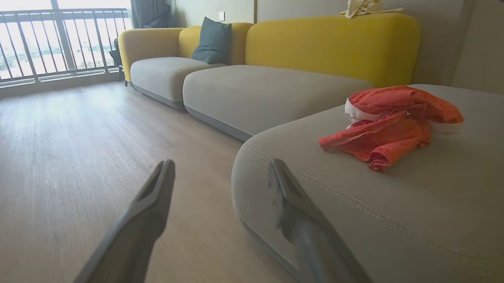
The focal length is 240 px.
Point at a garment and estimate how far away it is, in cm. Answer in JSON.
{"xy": [398, 113], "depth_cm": 47.6}
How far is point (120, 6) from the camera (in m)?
3.425
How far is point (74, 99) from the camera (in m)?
2.546
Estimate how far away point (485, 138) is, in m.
0.521
